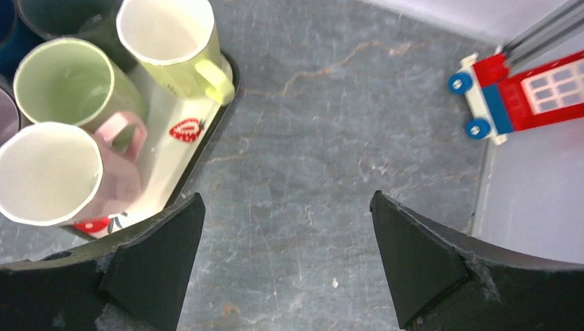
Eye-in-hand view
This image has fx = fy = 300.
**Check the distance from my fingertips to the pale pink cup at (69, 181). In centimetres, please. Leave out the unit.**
26.3

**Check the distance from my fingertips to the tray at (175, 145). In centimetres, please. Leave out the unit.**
25.2

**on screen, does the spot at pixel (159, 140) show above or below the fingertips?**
above

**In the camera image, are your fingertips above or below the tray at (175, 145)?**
below

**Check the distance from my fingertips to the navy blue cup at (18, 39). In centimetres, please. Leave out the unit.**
34.4

